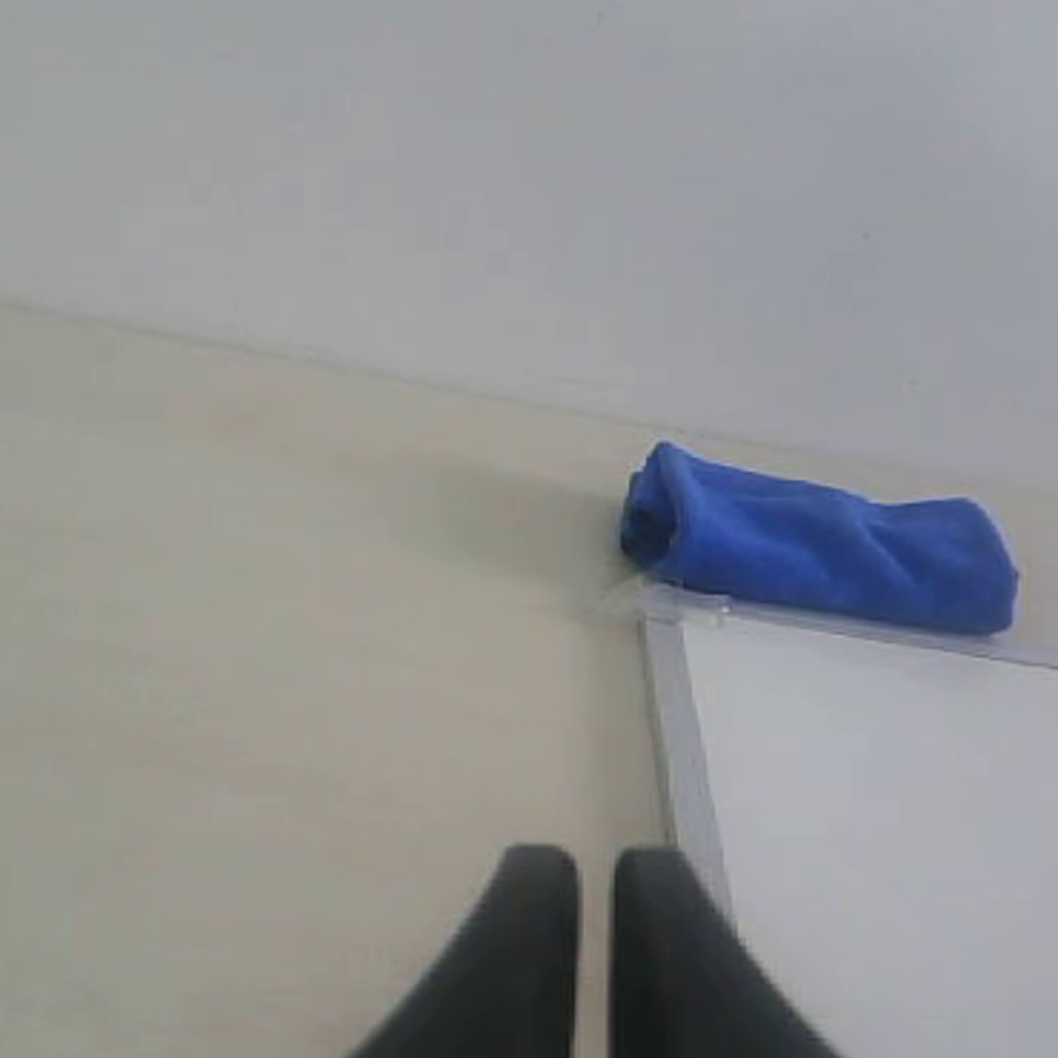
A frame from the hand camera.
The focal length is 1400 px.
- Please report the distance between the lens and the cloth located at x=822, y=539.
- Approx. 563 mm
